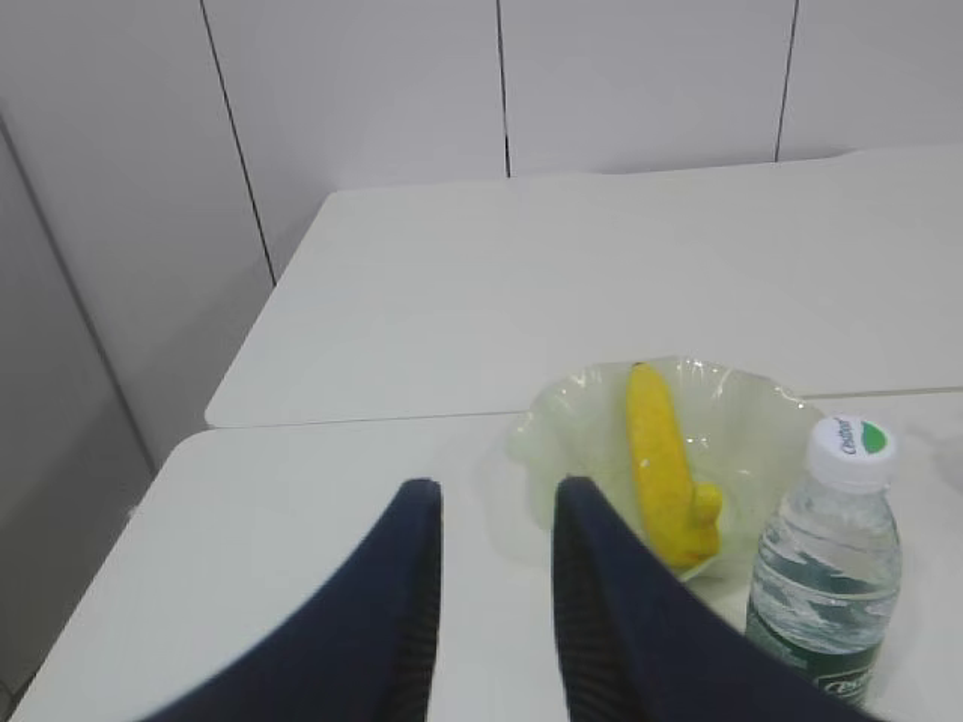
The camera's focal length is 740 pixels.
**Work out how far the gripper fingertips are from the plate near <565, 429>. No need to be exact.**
0.44 m

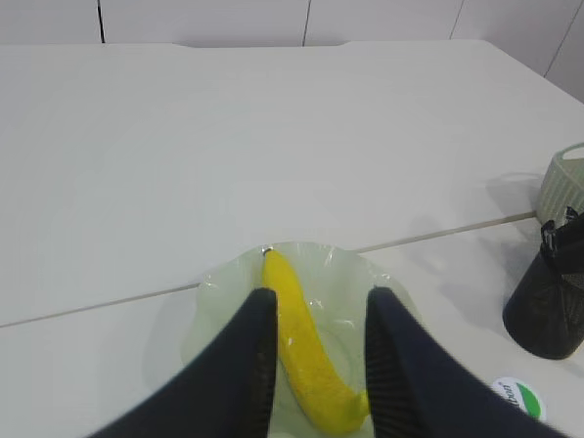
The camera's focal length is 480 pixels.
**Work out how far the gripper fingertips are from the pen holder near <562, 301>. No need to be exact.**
0.42 m

